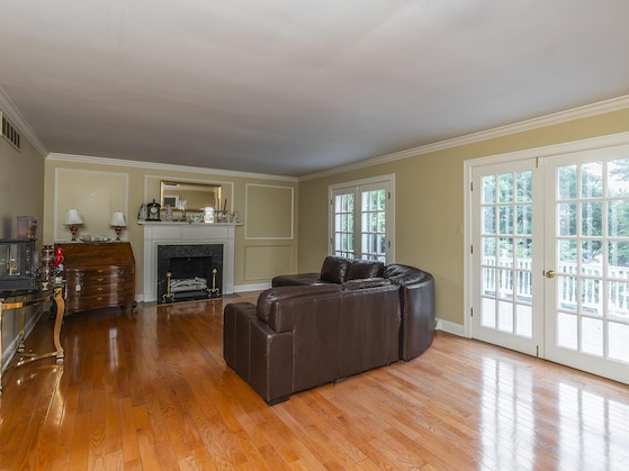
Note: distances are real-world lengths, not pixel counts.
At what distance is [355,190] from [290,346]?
11.9ft

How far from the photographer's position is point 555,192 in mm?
3250

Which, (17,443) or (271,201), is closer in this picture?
(17,443)

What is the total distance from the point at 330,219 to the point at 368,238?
3.47 feet

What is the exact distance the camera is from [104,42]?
203 cm

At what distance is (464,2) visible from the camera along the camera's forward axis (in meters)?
1.64

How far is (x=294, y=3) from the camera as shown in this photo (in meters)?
1.66

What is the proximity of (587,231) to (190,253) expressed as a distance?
5.60 metres

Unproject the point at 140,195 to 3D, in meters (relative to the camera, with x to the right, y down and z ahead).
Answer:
(-2.94, -0.68, 5.80)

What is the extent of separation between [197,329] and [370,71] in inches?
140

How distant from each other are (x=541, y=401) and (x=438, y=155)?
2.91 meters

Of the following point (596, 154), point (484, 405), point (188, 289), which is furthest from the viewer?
point (188, 289)

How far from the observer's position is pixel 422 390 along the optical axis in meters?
2.73

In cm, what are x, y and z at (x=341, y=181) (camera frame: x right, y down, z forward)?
(48, -95, 604)

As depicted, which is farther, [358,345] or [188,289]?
[188,289]

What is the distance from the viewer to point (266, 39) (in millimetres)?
1981

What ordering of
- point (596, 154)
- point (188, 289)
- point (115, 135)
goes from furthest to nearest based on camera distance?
1. point (188, 289)
2. point (115, 135)
3. point (596, 154)

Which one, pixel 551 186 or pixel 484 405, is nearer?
pixel 484 405

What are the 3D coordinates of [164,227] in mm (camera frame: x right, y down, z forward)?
(-2578, -134, 5926)

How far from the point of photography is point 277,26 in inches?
72.9

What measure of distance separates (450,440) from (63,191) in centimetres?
594

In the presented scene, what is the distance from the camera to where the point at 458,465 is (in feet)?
6.07

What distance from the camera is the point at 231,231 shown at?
652 centimetres
